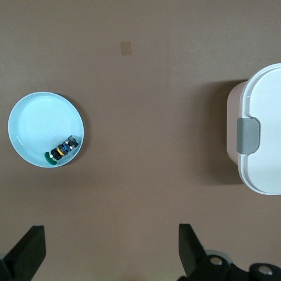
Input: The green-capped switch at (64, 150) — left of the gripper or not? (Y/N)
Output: Y
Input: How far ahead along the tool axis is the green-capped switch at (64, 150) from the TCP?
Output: 37.0 cm more.
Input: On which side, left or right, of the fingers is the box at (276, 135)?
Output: The answer is right.
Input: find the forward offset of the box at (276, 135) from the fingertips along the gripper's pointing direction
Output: Around 24.8 cm to go.
